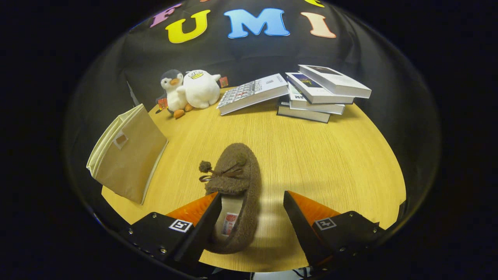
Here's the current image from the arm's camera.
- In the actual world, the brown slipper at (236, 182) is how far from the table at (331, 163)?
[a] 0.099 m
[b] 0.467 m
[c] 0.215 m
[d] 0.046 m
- [c] 0.215 m
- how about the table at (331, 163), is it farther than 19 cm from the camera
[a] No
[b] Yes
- [b] Yes
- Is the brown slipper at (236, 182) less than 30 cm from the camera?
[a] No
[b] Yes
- [b] Yes
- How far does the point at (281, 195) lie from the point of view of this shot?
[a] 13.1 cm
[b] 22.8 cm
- [b] 22.8 cm
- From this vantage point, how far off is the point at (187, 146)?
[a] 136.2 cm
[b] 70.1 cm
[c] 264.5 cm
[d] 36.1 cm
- [d] 36.1 cm
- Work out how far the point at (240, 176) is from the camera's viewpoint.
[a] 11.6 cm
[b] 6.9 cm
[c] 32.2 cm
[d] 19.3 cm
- [d] 19.3 cm
